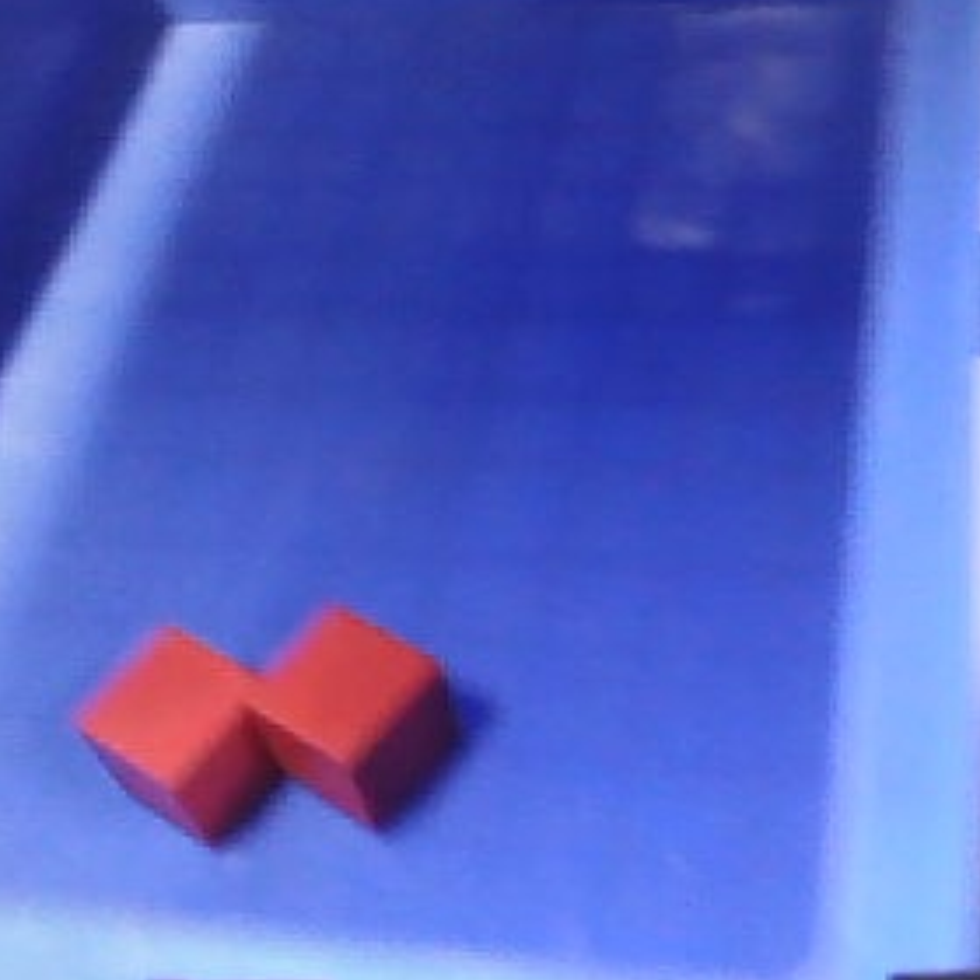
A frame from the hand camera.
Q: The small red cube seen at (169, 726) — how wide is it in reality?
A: around 47 mm
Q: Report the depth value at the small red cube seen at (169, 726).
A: around 426 mm
